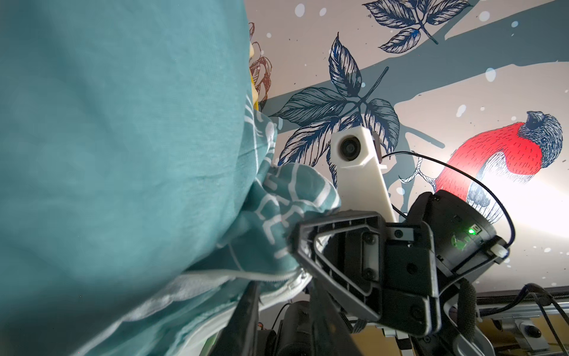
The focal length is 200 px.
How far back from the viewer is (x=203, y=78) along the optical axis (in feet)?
0.20

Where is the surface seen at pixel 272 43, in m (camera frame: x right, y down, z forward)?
(-0.025, -0.293, 0.476)

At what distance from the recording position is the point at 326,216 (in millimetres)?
126

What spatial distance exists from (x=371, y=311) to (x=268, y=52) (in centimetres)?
51.2

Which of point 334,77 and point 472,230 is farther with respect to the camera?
point 334,77

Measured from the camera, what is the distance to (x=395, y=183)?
48.8cm

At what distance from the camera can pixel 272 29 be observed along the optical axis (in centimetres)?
46.9

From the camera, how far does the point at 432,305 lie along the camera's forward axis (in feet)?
0.42

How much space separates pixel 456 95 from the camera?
0.42 metres

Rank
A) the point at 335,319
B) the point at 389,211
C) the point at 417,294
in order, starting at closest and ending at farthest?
the point at 335,319
the point at 417,294
the point at 389,211

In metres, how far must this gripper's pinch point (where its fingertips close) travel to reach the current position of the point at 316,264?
0.03

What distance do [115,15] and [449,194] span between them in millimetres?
254

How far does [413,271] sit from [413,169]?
40.7 cm

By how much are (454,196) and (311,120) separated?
13.80 inches

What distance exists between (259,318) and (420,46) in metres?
0.65

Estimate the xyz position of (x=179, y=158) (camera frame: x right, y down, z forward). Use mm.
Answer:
(-30, -4, 57)

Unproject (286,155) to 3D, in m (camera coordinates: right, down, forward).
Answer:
(0.008, -0.047, 0.525)

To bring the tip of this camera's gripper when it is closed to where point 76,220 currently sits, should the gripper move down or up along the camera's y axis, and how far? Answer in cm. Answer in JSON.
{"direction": "up", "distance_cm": 4.1}

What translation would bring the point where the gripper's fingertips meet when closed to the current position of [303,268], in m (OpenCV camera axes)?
(0.011, -0.002, 0.016)

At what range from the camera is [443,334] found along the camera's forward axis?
0.596 ft

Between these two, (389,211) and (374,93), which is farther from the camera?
(374,93)

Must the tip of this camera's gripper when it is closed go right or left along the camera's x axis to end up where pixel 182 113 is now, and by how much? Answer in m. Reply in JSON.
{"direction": "left", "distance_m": 0.029}

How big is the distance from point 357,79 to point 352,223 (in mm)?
415

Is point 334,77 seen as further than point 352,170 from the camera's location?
Yes

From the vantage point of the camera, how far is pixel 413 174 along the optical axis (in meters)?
0.48

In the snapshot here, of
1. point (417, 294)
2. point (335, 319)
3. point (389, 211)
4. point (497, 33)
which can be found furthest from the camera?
point (497, 33)

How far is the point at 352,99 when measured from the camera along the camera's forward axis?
467 mm
